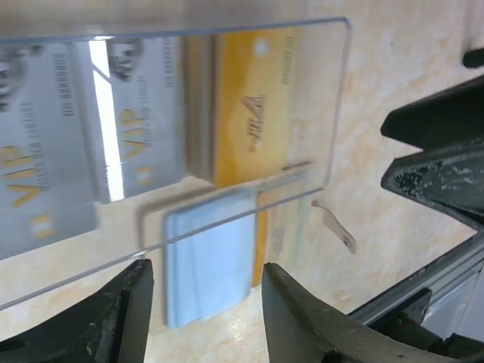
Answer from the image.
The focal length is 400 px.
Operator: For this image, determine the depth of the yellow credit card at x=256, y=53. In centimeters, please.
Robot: Close to 20.8 cm.
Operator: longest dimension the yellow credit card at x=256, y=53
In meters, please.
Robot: around 0.083 m
